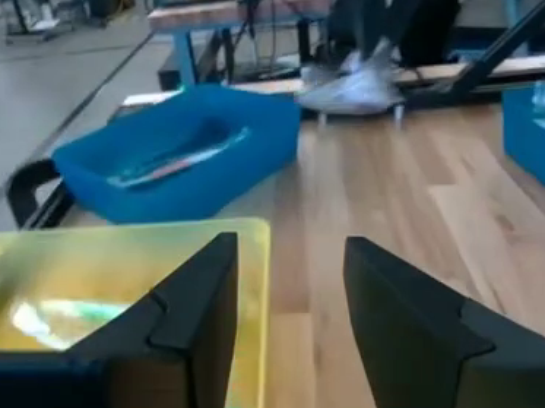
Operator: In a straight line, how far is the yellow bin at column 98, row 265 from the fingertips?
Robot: 33.6 cm.
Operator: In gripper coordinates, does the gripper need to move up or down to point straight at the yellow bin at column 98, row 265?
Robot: Down.
